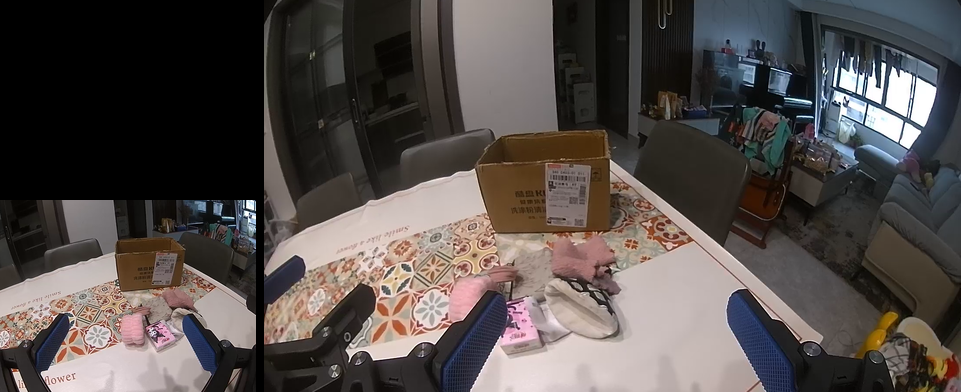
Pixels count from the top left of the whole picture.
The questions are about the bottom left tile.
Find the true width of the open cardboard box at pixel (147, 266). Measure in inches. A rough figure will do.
About 9 in.
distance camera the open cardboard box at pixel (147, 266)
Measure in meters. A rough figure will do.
About 0.44 m.
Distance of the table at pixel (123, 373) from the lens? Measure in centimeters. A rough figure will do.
About 24 cm.
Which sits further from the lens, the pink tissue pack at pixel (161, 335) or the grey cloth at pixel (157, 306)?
The grey cloth.
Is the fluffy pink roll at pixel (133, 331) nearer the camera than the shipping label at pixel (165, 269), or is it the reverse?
The fluffy pink roll.
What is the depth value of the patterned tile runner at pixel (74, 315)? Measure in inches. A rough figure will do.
About 16 in.
